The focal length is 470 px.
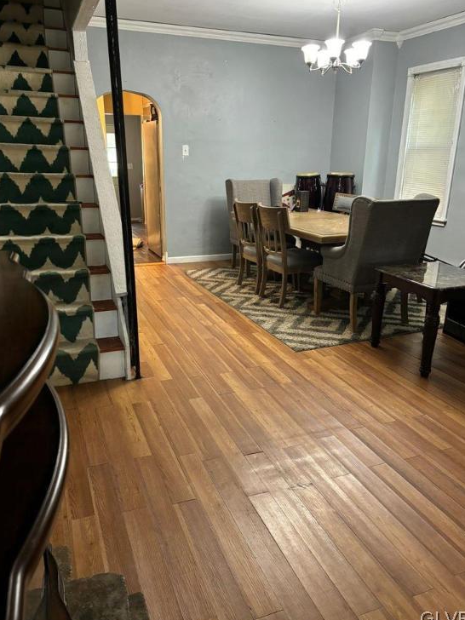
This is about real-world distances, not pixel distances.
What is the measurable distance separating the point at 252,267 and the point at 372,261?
8.38ft

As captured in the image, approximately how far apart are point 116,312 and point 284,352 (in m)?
1.21

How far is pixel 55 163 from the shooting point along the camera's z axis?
3.28m

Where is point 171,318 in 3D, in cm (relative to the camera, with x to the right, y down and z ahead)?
(-52, 7, 400)

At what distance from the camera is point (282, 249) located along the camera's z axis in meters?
4.12

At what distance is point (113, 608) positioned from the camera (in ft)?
4.06

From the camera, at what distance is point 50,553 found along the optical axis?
78 centimetres

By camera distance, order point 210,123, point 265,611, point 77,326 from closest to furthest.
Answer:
point 265,611, point 77,326, point 210,123

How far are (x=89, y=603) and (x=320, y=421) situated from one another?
150 centimetres

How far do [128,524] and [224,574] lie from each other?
423mm

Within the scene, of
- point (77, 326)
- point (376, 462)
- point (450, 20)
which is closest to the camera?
point (376, 462)

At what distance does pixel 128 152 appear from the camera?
353 inches

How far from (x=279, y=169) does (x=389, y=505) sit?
202 inches

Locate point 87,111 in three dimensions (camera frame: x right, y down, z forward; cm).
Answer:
(-97, -134, 315)

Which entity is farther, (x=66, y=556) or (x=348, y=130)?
(x=348, y=130)

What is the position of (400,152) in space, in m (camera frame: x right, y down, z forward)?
(2.03, -1.91, 5.70)

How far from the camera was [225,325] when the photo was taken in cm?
386

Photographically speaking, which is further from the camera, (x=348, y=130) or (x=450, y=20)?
(x=348, y=130)

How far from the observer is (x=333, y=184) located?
19.4ft

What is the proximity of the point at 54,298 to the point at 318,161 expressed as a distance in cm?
468

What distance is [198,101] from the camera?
5.65 meters

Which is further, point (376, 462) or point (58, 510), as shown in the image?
point (376, 462)

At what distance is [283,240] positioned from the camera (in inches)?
159
